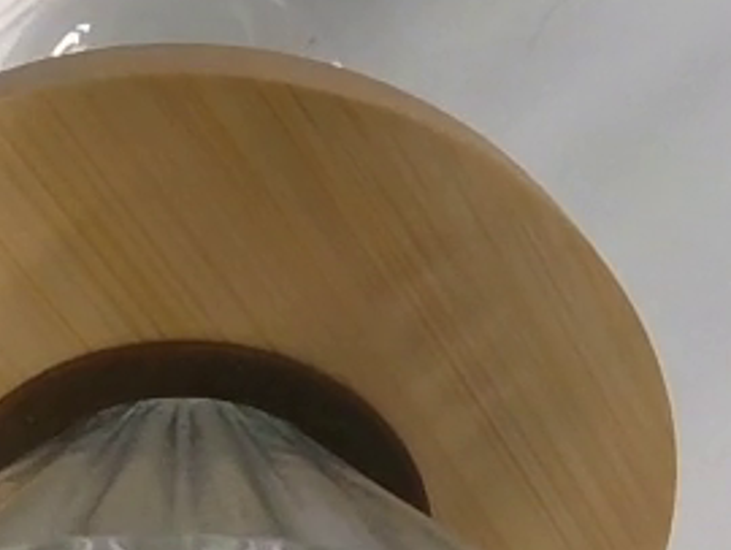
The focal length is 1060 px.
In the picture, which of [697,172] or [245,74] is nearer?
[245,74]

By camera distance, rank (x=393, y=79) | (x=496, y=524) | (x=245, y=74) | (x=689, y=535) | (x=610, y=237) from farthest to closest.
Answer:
(x=689, y=535), (x=610, y=237), (x=393, y=79), (x=496, y=524), (x=245, y=74)

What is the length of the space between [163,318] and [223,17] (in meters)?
0.146

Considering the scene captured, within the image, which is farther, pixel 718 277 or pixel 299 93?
pixel 718 277

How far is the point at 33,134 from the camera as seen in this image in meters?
0.105

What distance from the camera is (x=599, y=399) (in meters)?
0.127

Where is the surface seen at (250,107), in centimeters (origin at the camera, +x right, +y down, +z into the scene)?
(-1.2, -1.7, 10.8)

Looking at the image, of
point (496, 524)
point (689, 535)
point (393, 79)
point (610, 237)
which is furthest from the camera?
point (689, 535)

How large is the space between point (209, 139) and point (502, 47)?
16.2 centimetres

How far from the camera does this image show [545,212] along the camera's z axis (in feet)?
0.388

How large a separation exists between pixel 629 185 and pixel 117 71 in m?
0.193

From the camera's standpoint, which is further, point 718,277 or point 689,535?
point 689,535

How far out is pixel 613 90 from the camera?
0.266m

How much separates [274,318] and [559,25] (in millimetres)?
164

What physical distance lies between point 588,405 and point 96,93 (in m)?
0.066

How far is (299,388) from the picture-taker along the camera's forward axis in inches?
4.71

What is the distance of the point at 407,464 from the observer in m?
0.124

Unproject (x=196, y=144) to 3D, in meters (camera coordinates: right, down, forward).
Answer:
(-0.018, -0.013, 0.109)

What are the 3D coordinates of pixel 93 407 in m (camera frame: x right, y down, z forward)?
(-0.031, 0.015, 0.117)

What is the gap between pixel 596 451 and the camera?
13.0 cm

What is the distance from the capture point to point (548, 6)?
10.09 inches

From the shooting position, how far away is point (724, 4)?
26.2 centimetres
